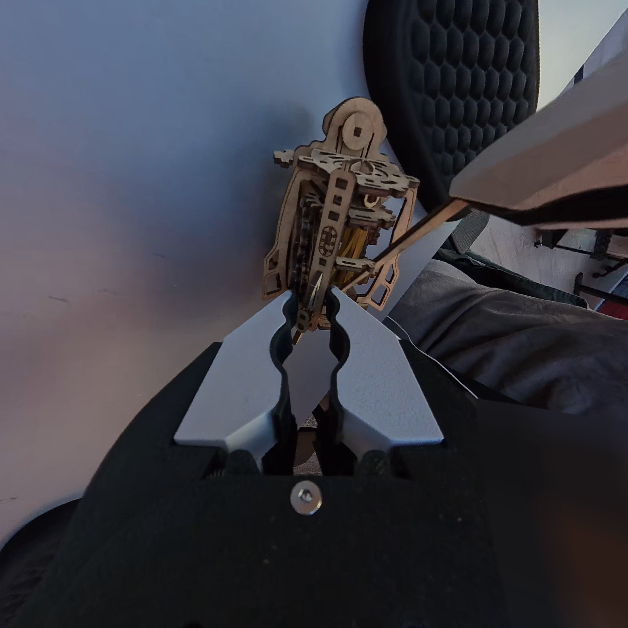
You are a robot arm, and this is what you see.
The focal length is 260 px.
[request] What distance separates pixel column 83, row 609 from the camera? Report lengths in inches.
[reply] about 1.5 in
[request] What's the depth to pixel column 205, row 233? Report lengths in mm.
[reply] about 153 mm
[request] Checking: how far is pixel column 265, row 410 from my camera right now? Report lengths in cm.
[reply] about 7.0 cm
